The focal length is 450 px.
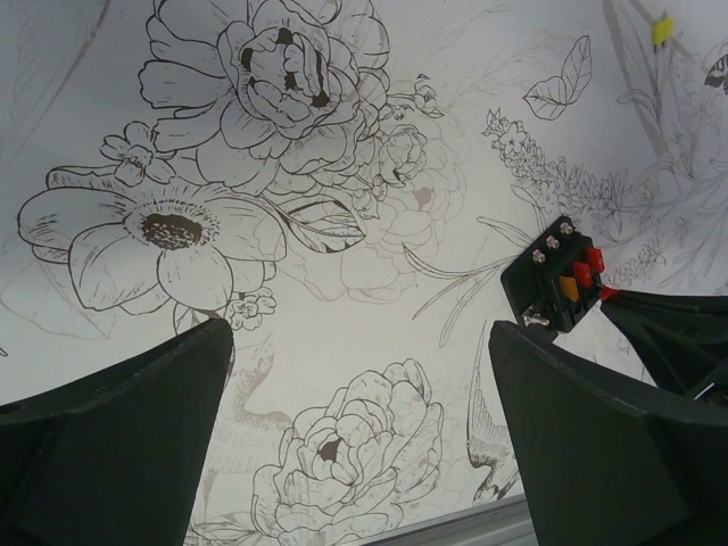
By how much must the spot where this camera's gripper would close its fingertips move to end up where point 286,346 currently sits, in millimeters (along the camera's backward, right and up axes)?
(-75, -33, -18)

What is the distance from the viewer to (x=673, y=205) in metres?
0.39

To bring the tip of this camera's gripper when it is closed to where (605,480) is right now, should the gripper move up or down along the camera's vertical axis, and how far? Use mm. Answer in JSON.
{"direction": "down", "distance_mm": 19}

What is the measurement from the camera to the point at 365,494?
0.29 meters

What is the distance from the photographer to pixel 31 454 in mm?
63

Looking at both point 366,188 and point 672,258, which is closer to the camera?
point 366,188

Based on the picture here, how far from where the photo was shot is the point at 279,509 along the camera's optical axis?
252 millimetres

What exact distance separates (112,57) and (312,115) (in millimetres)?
79

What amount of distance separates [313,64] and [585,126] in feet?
0.67

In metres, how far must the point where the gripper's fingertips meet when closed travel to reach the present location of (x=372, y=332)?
0.10

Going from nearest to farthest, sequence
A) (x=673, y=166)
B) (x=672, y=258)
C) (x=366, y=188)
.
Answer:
(x=366, y=188), (x=673, y=166), (x=672, y=258)

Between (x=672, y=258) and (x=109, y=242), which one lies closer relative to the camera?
(x=109, y=242)

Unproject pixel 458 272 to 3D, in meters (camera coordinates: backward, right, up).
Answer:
(-0.275, 0.058, 0.001)

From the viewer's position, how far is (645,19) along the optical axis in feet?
0.99

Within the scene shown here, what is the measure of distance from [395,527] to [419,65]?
29.6cm

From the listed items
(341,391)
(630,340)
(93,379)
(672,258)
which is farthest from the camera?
(672,258)

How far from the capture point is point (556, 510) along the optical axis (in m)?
0.10

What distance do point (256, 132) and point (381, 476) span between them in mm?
223

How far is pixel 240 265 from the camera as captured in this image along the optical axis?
20.1 cm

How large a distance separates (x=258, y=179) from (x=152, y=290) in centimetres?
6.5

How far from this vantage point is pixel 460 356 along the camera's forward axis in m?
0.30

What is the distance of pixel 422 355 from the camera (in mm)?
278

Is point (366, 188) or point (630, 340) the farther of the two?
point (630, 340)

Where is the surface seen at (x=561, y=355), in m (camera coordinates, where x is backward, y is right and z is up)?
(-0.107, 0.047, -0.019)

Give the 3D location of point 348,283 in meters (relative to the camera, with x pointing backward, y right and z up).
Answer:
(-0.235, -0.008, -0.005)

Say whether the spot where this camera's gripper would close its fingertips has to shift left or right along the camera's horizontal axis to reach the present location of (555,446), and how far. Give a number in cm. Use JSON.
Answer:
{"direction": "right", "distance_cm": 4.9}

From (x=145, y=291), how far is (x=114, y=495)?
4.52 inches
